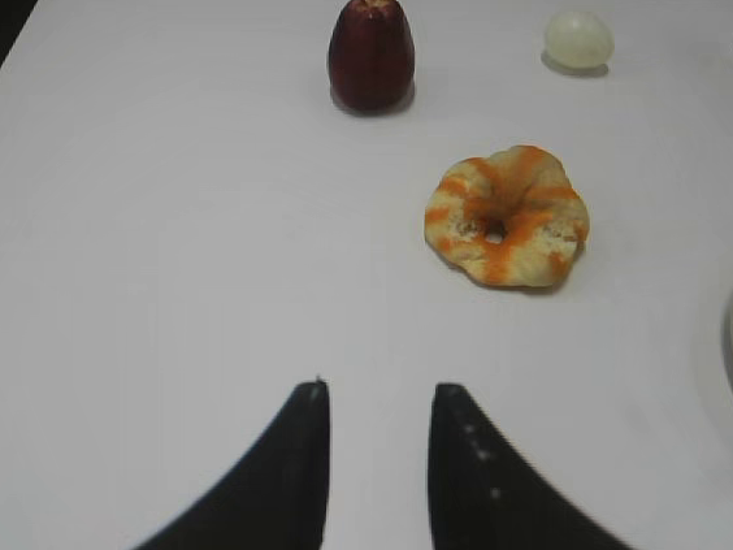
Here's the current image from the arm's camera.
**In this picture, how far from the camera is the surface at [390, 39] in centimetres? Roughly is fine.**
45 centimeters.

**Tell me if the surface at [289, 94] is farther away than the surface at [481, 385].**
Yes.

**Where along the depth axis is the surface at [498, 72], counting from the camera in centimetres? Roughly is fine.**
54 centimeters.

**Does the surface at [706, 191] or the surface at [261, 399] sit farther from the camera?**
The surface at [706, 191].

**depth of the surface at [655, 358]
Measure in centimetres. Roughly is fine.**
38 centimeters.

